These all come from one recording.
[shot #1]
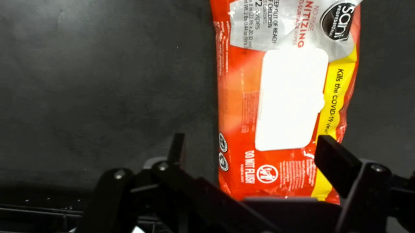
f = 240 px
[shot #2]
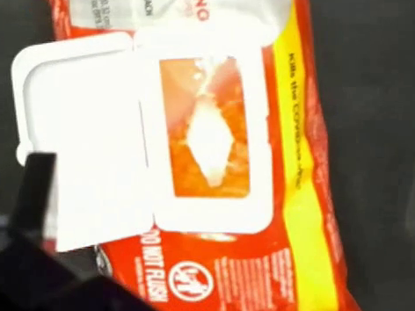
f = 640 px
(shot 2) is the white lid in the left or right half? Left.
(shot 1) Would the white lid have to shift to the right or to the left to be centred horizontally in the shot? Left.
